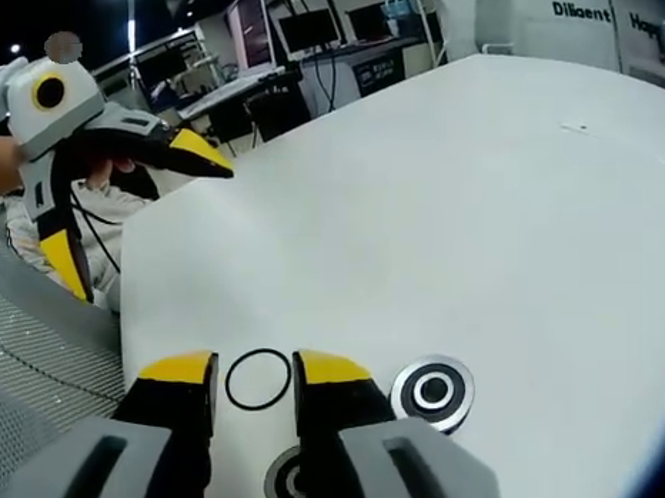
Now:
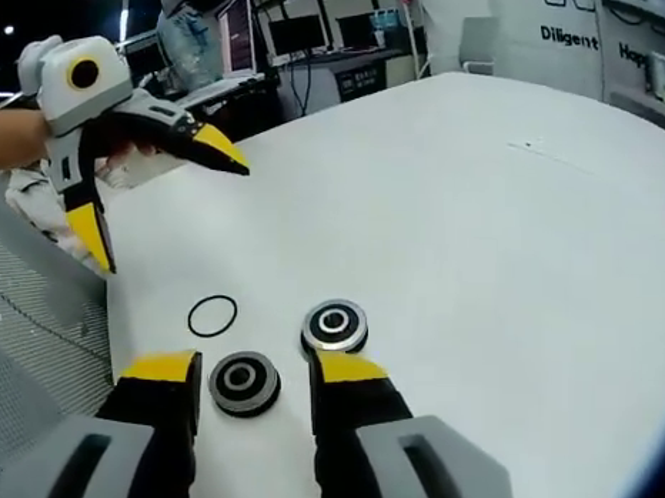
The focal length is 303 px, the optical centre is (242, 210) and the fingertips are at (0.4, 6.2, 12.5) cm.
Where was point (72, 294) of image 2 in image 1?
[72, 335]
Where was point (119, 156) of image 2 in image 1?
[97, 175]
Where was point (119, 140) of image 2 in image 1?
[95, 158]
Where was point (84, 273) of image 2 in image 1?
[88, 309]
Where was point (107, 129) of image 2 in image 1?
[81, 148]
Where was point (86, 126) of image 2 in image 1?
[58, 147]
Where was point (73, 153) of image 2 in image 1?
[46, 177]
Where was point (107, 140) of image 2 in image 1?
[84, 160]
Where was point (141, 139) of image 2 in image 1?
[118, 154]
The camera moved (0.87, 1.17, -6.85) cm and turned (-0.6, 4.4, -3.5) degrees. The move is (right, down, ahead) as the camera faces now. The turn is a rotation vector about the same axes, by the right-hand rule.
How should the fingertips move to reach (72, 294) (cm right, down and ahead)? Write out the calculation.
In image 1: (72, 335)
Lens distortion: too large to triangulate
Estimated depth: about 27.7 cm
Right of the camera: about -18.2 cm
Down from the camera: about 8.9 cm
From the fingertips = (right, down, depth) - fingertips = (-18.2, 8.9, 27.7) - (0.4, 6.2, 12.5) = (-18.6, 2.7, 15.2) cm
Between the fingers? no
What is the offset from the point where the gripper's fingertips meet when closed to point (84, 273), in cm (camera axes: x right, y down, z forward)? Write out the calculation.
In image 1: (88, 309)
Lens distortion: noticeable, but triangulation still works here
Corrected for the turn = (88, 309) rotated by (0.6, -4.4, 3.5) degrees = (52, 299)
Parallax in x = 52 - 84 = -32 px
Pixels from centre = 52 - 242 = -190 px
Depth = (focal length * move right - pixels from centre * move ahead) / parallax = (303 * 0.87 - (-190) * (-6.85)) / (-32) = (263.61 - 1301.5) / (-32) = -1037.89 / (-32) = 32.4 cm
Right of the camera: about -18.9 cm
Down from the camera: about 7.5 cm
From the fingertips = (right, down, depth) - fingertips = (-18.9, 7.5, 32.4) - (0.4, 6.2, 12.5) = (-19.3, 1.3, 19.9) cm
Between the fingers? no
